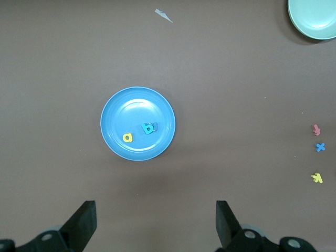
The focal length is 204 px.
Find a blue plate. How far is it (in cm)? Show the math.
Pixel: (136, 105)
Opposite edges: (100, 123), (175, 123)
Span in the image = 175 − 100 = 75 px
Physical span ≈ 19.8 cm
Distance = focal length × physical span ÷ span in the image = 204 × 19.8 ÷ 75 = 53.9 cm
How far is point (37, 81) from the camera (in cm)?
53.7
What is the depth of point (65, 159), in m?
0.563
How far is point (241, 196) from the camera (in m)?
0.598
